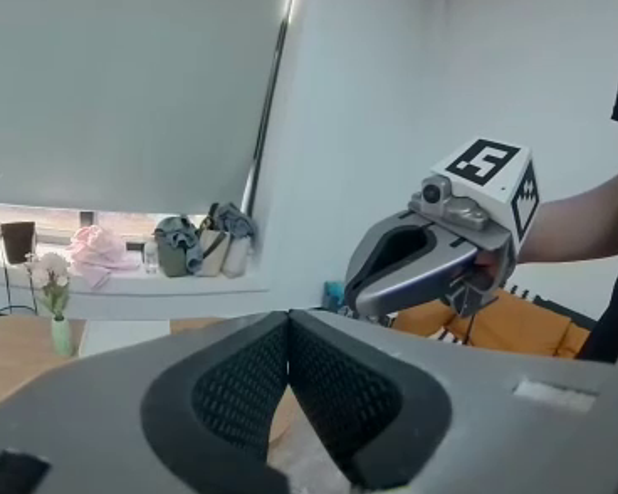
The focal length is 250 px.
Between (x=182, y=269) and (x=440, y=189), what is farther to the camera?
(x=182, y=269)

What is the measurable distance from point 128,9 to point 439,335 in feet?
7.50

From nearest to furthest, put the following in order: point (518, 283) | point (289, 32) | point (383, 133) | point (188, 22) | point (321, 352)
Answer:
1. point (321, 352)
2. point (188, 22)
3. point (289, 32)
4. point (518, 283)
5. point (383, 133)

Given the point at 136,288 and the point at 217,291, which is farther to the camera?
the point at 217,291

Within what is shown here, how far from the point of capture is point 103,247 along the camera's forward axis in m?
1.08

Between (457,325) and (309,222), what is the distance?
3.233 ft

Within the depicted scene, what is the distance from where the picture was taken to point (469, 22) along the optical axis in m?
1.18

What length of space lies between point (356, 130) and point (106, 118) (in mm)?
1401

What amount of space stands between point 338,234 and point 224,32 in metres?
1.40

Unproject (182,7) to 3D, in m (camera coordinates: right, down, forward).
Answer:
(-0.654, -1.190, 0.827)

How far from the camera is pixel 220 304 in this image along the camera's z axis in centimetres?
142.4

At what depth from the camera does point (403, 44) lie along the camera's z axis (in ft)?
4.42

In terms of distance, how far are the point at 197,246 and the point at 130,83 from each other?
898mm

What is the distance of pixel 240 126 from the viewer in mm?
1299

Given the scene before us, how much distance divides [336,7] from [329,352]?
5.451 ft

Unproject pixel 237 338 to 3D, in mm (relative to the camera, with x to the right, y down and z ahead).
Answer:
(-25, 34, 92)

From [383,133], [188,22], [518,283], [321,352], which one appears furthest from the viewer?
[383,133]

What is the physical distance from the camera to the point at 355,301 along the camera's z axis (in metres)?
0.19

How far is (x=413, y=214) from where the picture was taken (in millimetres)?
246

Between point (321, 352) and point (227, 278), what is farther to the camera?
point (227, 278)

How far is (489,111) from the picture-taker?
1.27 metres

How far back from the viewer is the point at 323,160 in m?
1.38

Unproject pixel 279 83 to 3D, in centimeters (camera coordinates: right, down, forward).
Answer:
(-16.0, -91.5, 122.1)
